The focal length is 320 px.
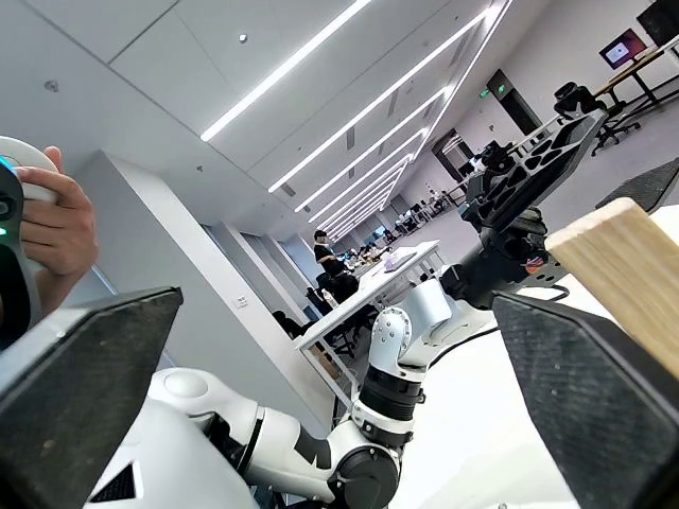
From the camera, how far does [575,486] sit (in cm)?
6.1

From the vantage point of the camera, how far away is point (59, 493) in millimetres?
53

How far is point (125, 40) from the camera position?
1591 mm

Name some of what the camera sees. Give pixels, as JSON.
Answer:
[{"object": "leg", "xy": [625, 271]}]

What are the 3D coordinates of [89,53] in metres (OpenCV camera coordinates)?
(-1.197, -1.066, 1.533)

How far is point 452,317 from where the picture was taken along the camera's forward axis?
10.68 inches

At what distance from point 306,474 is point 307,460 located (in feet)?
0.04

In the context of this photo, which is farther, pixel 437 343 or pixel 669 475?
pixel 437 343

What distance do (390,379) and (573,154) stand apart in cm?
24.0

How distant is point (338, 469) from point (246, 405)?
0.11 m

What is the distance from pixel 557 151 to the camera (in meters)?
0.19

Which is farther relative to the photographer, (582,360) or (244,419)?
(244,419)

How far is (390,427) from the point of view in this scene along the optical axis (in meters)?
0.33

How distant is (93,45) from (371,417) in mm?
2096

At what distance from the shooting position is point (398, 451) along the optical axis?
33.4 cm

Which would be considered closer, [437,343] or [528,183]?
[528,183]

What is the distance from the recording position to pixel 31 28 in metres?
1.29

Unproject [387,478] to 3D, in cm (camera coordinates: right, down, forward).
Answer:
(4.9, 20.2, 31.9)
